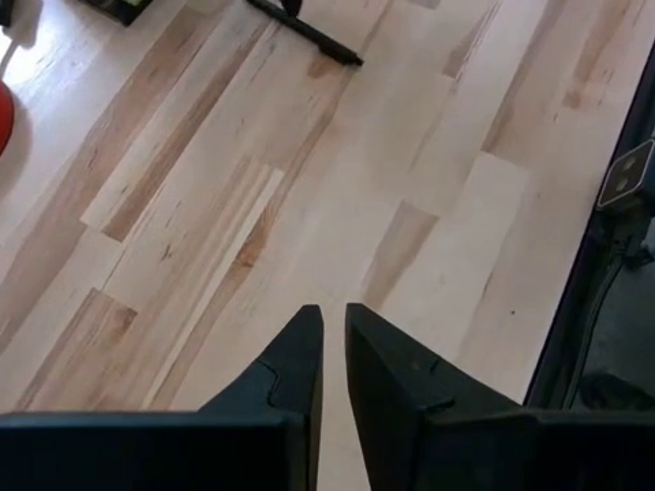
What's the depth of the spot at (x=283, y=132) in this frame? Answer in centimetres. 37.4 centimetres.
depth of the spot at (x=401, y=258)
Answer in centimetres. 33.9 centimetres.
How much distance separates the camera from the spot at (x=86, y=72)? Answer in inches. 15.6 inches.
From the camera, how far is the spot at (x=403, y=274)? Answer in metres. 0.335 metres.
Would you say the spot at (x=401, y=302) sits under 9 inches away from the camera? No.
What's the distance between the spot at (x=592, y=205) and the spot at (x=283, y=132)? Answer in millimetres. 252 millimetres.
